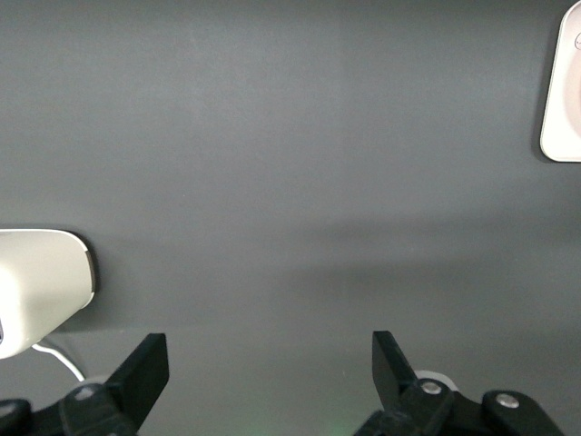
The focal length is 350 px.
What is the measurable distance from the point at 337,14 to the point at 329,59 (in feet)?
0.196

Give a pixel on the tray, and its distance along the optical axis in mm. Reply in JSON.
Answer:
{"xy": [565, 110], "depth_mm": 509}

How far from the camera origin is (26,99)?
508 millimetres

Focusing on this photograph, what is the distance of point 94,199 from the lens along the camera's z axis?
21.36 inches

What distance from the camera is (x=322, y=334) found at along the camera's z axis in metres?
0.598

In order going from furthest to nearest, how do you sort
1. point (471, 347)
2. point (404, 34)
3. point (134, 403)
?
point (471, 347), point (404, 34), point (134, 403)

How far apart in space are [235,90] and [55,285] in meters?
0.366

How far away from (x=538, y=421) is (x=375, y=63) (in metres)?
0.498

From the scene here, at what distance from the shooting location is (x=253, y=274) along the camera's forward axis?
0.572 m

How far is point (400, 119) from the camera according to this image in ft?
1.698

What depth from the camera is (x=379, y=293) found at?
1.907 ft

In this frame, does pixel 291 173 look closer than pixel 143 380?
No

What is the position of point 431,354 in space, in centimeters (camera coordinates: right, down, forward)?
(24.0, 23.1, 60.8)

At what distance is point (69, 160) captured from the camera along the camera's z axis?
529 millimetres

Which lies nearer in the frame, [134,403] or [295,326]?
[134,403]

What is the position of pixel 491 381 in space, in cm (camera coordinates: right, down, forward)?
(35.3, 28.3, 62.1)

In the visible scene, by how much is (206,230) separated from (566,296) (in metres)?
0.607

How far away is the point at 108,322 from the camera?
1.939ft
